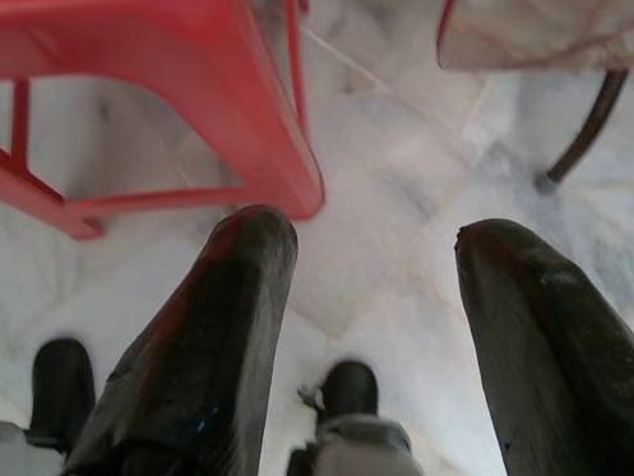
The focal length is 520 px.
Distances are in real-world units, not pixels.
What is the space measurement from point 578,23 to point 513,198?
1.007 ft

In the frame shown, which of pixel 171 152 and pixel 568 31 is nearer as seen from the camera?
pixel 568 31

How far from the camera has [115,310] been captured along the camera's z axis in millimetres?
654

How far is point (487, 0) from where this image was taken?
342mm

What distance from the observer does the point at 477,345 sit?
9.4 centimetres

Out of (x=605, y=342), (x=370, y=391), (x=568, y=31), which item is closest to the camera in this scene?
(x=605, y=342)

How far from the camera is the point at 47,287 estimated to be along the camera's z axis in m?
0.66

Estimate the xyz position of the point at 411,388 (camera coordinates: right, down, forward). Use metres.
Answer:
(0.115, 0.183, 0.632)

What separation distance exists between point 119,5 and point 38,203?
1.206 feet

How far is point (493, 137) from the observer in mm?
661

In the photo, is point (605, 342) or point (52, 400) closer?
point (605, 342)

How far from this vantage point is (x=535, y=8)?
13.90 inches

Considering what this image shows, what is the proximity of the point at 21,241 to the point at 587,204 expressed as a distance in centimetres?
72.7

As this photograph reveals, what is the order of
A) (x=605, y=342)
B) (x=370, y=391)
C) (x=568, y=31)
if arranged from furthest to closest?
(x=370, y=391)
(x=568, y=31)
(x=605, y=342)

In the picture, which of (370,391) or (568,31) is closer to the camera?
(568,31)

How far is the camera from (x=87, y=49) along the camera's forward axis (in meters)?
0.26

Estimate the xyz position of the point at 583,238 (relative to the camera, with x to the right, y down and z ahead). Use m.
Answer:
(0.342, 0.000, 0.646)

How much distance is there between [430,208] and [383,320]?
154 mm

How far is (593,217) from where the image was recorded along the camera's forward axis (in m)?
0.65

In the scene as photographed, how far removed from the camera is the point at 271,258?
0.08 m

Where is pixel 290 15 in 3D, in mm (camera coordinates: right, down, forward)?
(-34, -277, 629)

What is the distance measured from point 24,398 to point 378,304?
1.459ft
